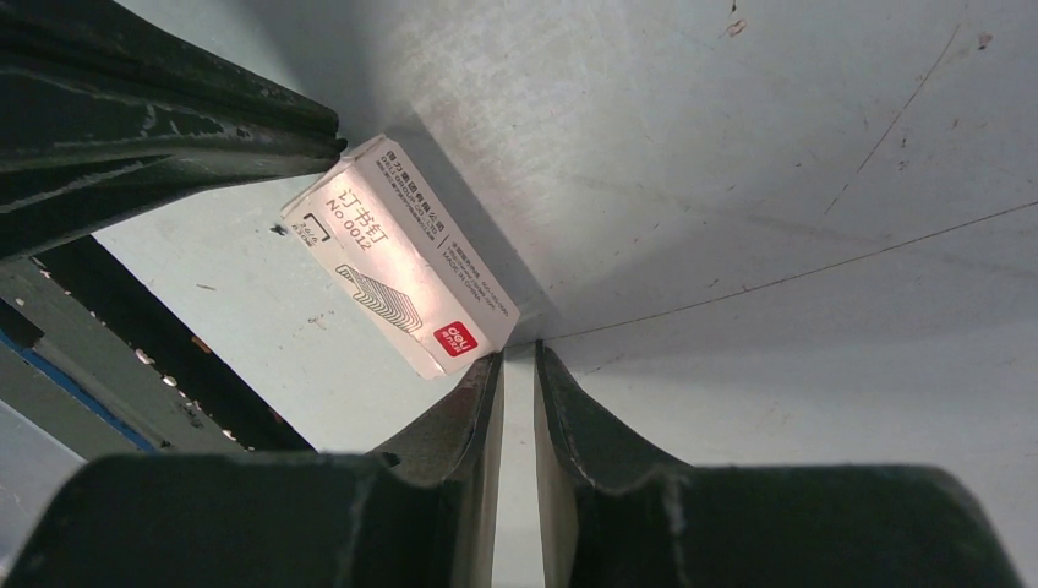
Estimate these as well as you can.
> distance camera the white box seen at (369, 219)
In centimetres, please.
11.3 cm
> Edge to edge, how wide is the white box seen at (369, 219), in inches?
1.2 in
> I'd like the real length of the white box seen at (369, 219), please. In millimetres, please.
53 mm
